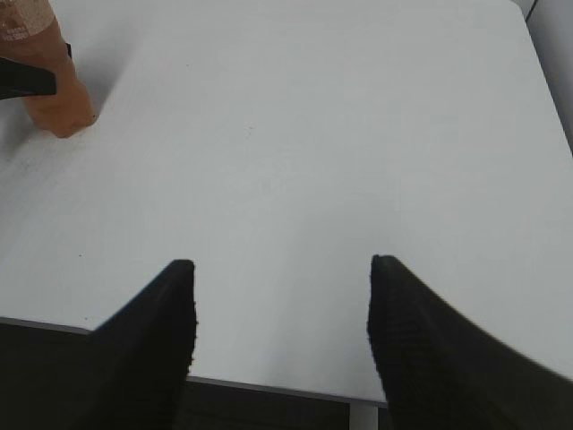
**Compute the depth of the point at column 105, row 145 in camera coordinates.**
461mm.

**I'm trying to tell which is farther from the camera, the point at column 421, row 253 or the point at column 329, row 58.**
The point at column 329, row 58.

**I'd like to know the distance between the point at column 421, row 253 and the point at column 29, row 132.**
418mm.

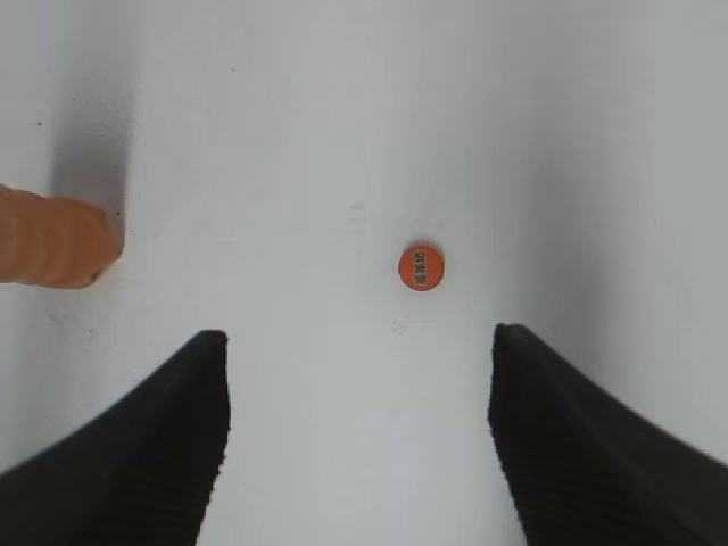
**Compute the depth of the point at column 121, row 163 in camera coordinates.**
395mm.

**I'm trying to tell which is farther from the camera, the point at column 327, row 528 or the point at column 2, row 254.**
The point at column 327, row 528.

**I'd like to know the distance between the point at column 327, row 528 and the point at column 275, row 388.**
94mm.

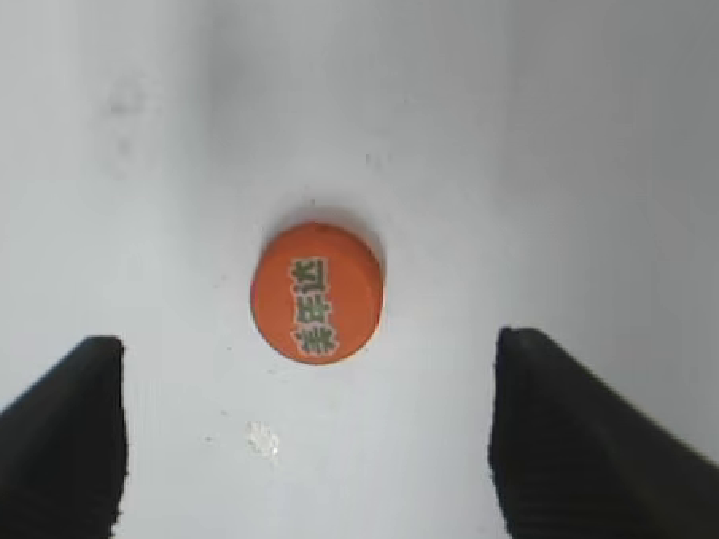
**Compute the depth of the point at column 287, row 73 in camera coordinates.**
150mm.

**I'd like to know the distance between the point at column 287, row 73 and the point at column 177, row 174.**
32mm.

